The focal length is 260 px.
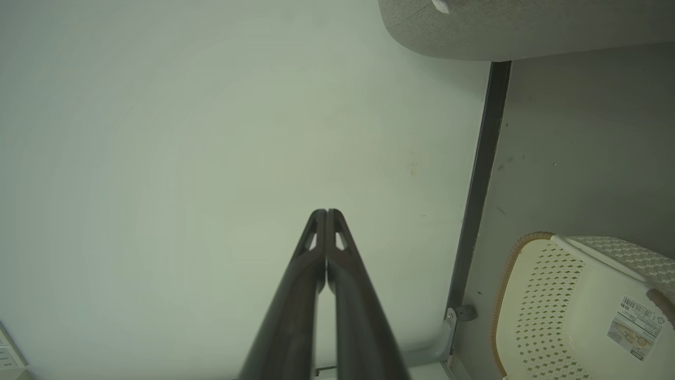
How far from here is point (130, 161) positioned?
52.4 centimetres

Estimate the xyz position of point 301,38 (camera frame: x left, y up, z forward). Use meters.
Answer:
(0.072, 0.331, 0.488)

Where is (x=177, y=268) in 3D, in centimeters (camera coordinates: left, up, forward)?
(41.2, -14.9, 64.6)

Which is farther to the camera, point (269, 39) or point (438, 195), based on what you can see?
point (438, 195)

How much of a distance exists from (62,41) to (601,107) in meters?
0.941

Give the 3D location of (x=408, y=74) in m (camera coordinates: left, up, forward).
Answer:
(-0.150, 0.292, 0.547)

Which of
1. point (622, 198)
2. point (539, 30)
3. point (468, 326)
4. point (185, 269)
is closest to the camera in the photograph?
point (539, 30)

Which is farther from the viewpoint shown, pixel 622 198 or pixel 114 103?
pixel 114 103

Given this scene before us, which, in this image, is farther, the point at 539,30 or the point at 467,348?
the point at 467,348

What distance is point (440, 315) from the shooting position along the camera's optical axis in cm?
88.1

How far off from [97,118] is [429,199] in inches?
29.95

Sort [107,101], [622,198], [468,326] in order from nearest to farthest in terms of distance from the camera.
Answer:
1. [622,198]
2. [107,101]
3. [468,326]

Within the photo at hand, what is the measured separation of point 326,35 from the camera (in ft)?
1.614

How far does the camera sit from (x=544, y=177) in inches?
20.67

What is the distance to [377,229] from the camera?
699 mm

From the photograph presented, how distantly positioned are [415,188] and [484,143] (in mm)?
204

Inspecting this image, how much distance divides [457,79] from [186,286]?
0.843m

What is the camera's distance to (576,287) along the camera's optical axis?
1.503 ft

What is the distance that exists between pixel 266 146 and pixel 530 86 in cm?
58.3

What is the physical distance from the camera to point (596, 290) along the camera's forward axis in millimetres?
433

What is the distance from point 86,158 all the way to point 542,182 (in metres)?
0.955

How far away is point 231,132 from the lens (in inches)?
21.24

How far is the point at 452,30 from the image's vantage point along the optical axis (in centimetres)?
30.9
